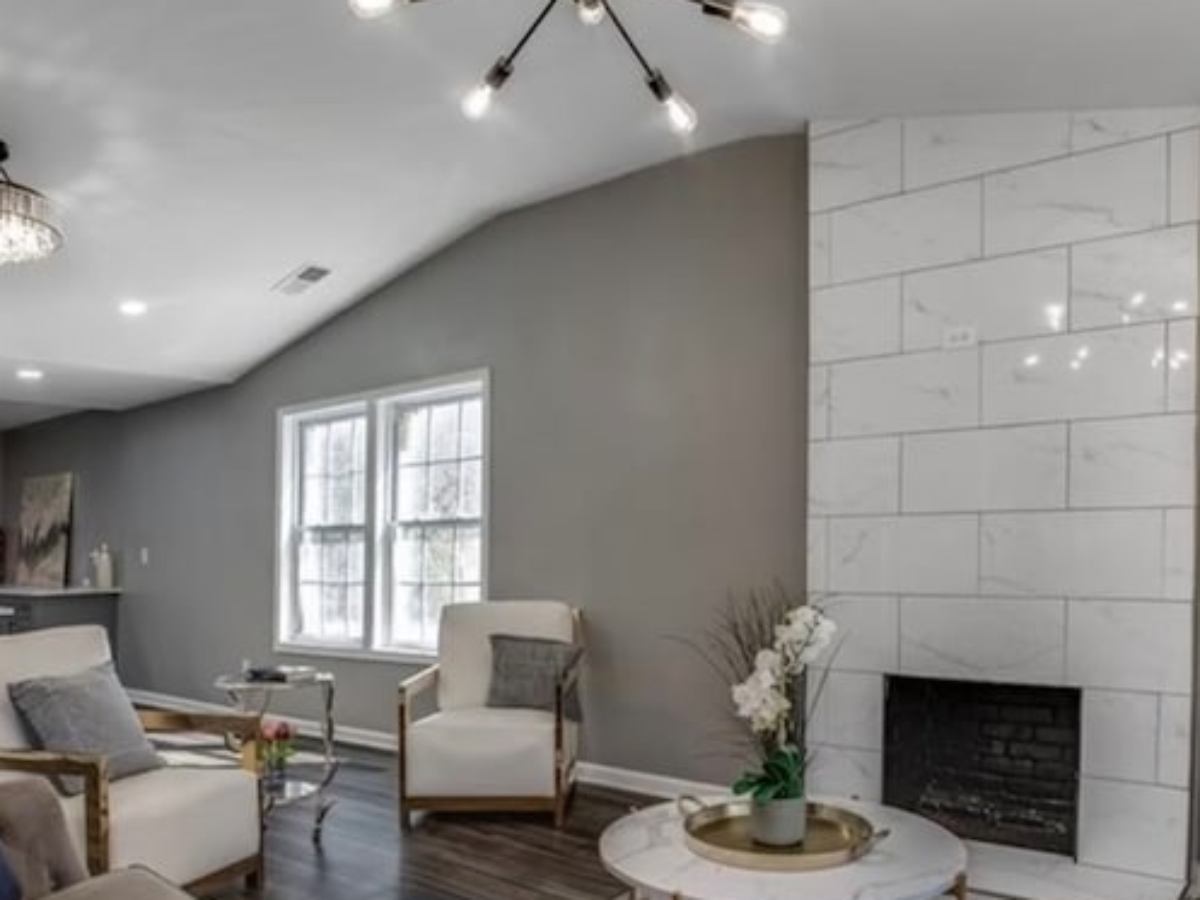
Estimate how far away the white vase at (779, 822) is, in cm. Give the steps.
Endpoints: (751, 822), (807, 822)
Actual span ≈ 14.5 cm
Span in the image = 807 - 751 = 56 px
Focal length ≈ 910 px
Depth = focal length · actual span / span in the image = 910 · 14.5 / 56 = 235.6 cm
